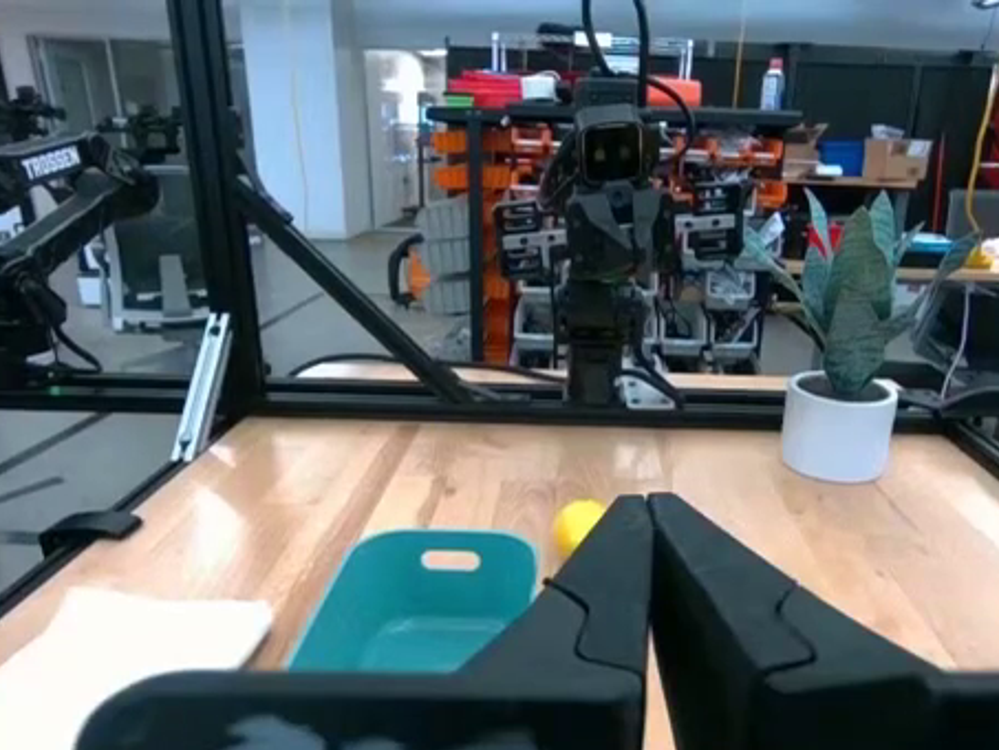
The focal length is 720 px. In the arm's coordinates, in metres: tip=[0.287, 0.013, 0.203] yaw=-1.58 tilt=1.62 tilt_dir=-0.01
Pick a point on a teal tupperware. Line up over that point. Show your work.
Teal tupperware: at (411, 616)
Spot straight below the gripper: below the image
Error right in the image ≈ -0.105 m
Error up in the image ≈ 0.259 m
Image right, in the arm's axes = (cos(yaw), sin(yaw)) = (cos(-1.58), sin(-1.58)) = (-0.009, -1.000)
Image up, in the arm's axes = (-sin(yaw), cos(yaw)) = (1.000, -0.009)
Move = error right × image right + error up × image up = -0.105 × (-0.009, -1.000) + 0.259 × (1.000, -0.009) = (0.260, 0.103) m
New position = tip + move = (0.287, 0.013) + (0.260, 0.103) = (0.547, 0.116) m
Length of the move = √(0.260² + 0.103²) = 0.280 m
Lined up before the move (within 0.02 m)? 0.280 ≥ 0.02, so no
